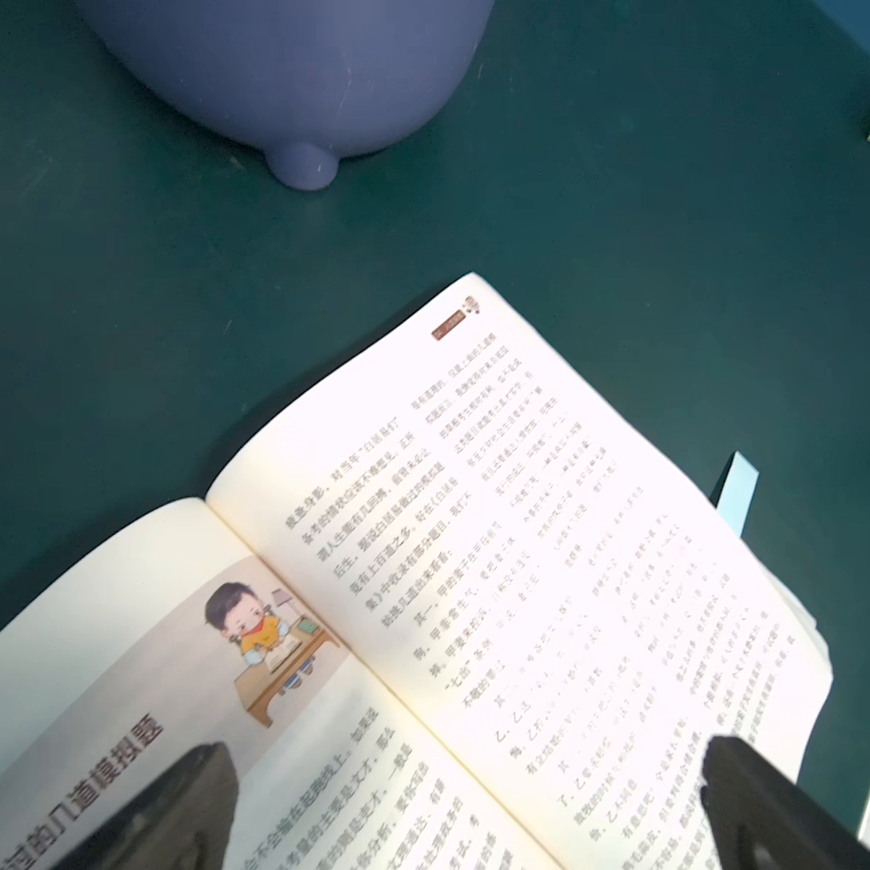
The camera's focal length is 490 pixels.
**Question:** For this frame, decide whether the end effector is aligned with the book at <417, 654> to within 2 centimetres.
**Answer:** No

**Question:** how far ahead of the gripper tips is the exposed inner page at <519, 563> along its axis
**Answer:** 97 millimetres

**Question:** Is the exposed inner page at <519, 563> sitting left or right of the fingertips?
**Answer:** Right

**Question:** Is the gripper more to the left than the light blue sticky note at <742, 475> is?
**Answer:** Yes

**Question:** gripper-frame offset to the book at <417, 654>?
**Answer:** Left: 20 millimetres, down: 55 millimetres, forward: 65 millimetres

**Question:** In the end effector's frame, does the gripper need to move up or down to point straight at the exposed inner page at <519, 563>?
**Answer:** Down

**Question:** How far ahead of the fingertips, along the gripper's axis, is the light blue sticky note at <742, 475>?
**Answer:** 170 millimetres

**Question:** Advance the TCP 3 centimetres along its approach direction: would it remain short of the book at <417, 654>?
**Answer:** Yes

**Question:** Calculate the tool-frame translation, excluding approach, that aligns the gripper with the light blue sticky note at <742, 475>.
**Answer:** Right: 149 millimetres, down: 45 millimetres

